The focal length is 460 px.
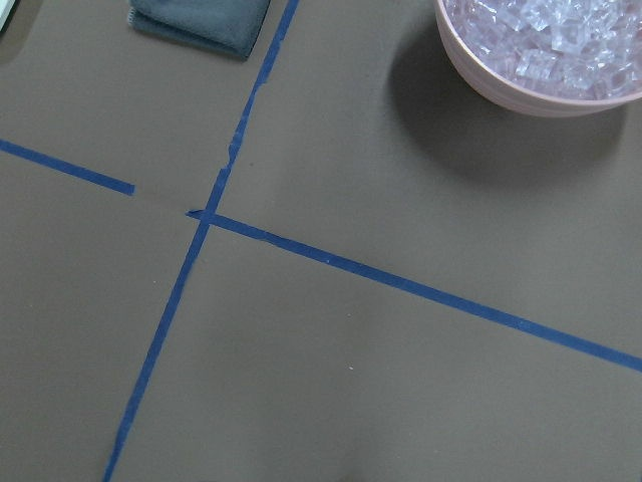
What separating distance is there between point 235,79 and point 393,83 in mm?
143

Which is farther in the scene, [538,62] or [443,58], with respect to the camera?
[443,58]

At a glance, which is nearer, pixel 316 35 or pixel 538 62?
pixel 538 62

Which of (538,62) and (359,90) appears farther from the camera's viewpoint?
(359,90)

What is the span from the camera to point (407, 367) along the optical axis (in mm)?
376

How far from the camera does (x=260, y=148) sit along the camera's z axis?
0.411 m

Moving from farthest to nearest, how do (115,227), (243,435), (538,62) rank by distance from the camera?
(115,227), (243,435), (538,62)

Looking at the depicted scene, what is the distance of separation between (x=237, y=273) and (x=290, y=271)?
0.150 feet

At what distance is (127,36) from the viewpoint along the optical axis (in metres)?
0.436

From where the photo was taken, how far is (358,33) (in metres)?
0.421

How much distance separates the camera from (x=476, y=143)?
399mm

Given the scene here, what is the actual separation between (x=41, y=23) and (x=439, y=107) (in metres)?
0.386

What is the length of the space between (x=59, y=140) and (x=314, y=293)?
273mm

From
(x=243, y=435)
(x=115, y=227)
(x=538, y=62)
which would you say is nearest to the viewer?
(x=538, y=62)

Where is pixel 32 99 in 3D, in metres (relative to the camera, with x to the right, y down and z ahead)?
(-0.271, -0.130, 0.432)

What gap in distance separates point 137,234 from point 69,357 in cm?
11.9

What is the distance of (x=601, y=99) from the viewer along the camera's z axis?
33.7 centimetres

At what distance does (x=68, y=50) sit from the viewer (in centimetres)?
43.7

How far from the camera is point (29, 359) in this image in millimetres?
397

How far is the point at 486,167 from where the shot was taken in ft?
1.299

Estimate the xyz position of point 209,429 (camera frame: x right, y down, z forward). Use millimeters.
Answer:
(-92, 155, 379)

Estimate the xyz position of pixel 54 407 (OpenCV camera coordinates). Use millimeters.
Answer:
(-225, 141, 389)
